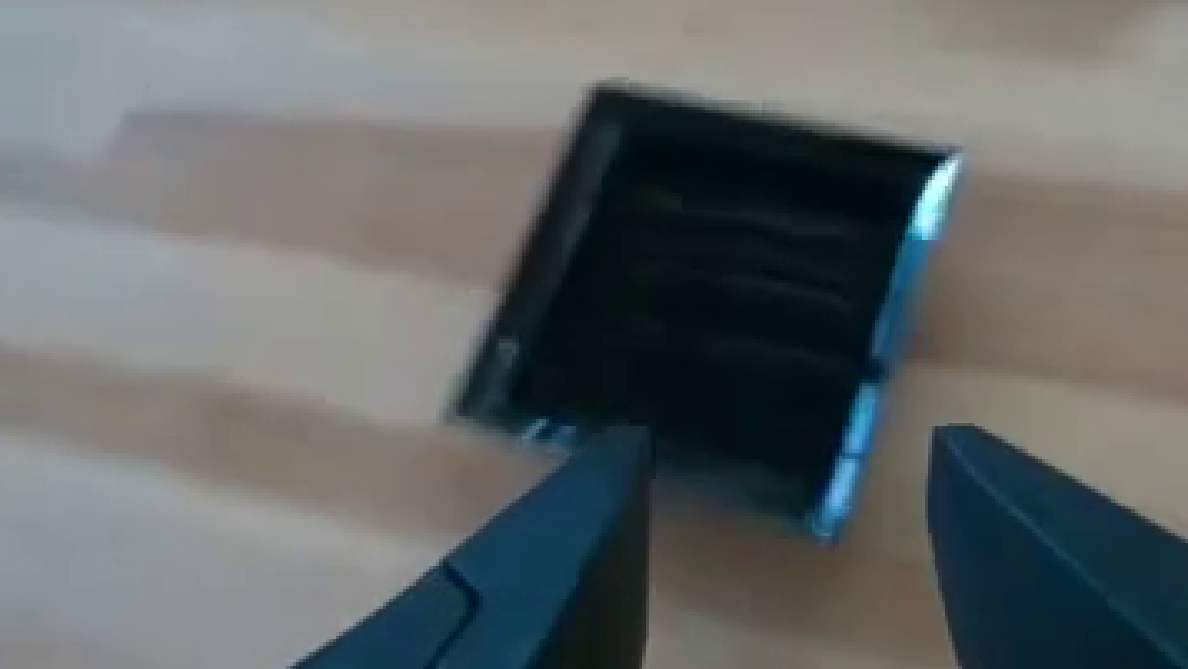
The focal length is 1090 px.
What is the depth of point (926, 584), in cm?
16.0
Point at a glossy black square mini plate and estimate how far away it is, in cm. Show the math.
Location: (707, 297)
Edge pixels: (533, 228), (896, 348)
Size in pixels = sqrt((896 - 533)**2 + (348 - 228)**2) = 382 px
True size ~ 6.3 cm
Distance = focal length * true size / size in pixels = 1090 * 6.3 / 382 = 18.0 cm
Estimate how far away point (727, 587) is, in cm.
16.6
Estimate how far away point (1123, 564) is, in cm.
7.5
